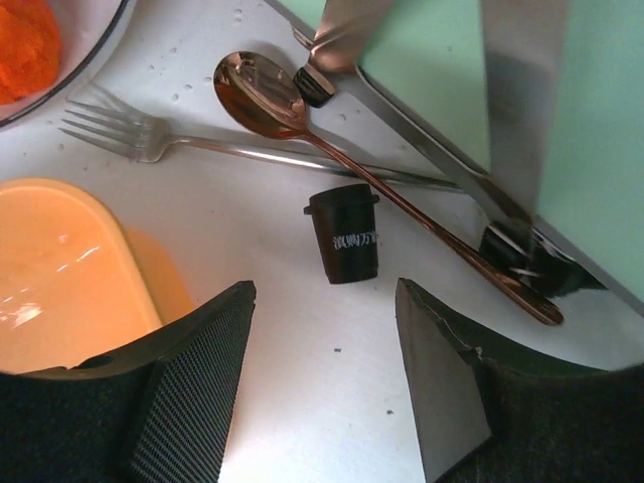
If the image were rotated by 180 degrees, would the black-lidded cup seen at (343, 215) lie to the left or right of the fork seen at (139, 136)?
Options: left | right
left
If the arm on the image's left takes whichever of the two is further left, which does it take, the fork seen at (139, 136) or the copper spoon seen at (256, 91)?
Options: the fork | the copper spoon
the fork
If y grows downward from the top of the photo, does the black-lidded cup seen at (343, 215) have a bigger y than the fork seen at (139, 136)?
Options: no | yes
yes
